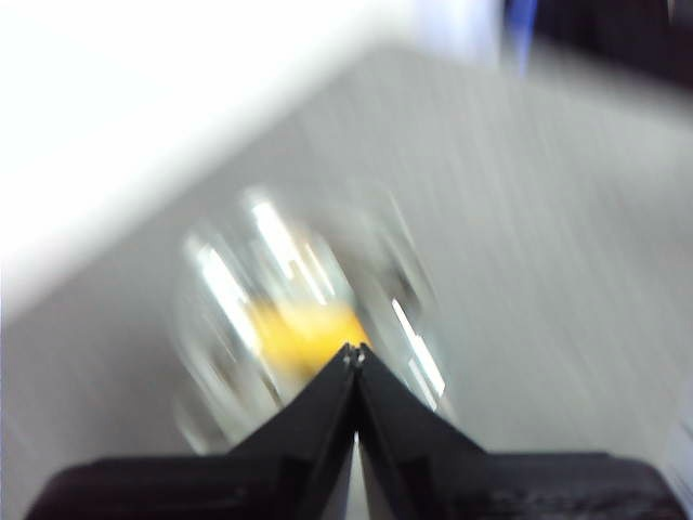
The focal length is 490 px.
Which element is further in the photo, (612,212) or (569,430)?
(612,212)

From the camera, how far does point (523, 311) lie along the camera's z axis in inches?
24.28

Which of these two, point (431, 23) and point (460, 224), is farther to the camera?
point (431, 23)

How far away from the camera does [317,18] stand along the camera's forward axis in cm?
95.3

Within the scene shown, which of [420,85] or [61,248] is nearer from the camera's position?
[61,248]

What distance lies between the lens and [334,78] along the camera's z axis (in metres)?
1.016

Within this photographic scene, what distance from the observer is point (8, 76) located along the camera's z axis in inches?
22.81

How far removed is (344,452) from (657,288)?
0.638 meters

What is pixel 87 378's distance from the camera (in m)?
0.612

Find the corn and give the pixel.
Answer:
(303, 329)

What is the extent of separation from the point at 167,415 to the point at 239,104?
561 millimetres

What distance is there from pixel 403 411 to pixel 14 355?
2.376 feet

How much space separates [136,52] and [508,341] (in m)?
0.633

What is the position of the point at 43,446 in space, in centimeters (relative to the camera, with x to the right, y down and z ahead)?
(-35.1, 21.0, 55.7)

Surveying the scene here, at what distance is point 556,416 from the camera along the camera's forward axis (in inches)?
20.73

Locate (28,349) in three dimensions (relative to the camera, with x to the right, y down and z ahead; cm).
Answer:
(-43.0, 11.7, 65.2)

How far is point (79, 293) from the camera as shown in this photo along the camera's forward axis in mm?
713

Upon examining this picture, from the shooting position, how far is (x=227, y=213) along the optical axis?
792 millimetres
